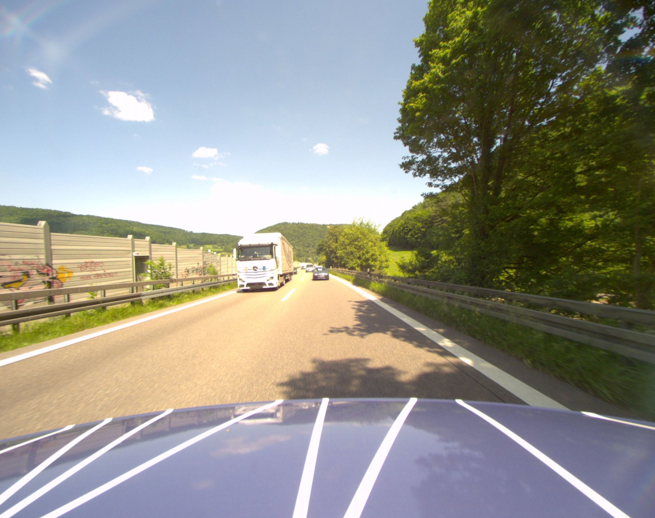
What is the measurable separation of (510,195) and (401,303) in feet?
28.1

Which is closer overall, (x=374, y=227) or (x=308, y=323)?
(x=308, y=323)

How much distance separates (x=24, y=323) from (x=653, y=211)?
564 inches

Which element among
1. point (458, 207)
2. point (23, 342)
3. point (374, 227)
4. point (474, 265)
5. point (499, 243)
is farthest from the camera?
point (374, 227)

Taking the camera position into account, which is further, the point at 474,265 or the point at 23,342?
the point at 474,265

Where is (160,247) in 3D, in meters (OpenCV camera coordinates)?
(-9.66, -0.69, 15.06)

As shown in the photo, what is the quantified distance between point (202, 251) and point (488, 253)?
1940 centimetres

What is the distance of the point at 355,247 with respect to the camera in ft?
172

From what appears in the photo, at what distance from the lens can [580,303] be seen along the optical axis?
24.5ft

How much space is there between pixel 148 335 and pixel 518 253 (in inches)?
670

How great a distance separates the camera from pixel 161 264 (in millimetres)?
15085

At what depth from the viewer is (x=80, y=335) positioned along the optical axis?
7058 millimetres

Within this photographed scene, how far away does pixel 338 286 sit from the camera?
18.6 m

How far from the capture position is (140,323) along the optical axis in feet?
28.1

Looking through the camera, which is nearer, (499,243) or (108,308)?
(108,308)

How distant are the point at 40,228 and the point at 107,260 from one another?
9.38 feet

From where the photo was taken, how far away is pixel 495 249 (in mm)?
12713

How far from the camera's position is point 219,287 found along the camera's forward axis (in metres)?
18.7

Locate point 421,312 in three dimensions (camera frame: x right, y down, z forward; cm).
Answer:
(290, 165, 801)

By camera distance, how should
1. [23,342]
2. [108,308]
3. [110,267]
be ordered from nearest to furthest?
[23,342] → [108,308] → [110,267]

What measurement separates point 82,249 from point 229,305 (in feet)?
19.2

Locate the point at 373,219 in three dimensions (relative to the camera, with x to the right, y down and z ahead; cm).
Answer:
(982, -830, 5615)

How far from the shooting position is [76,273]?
979cm
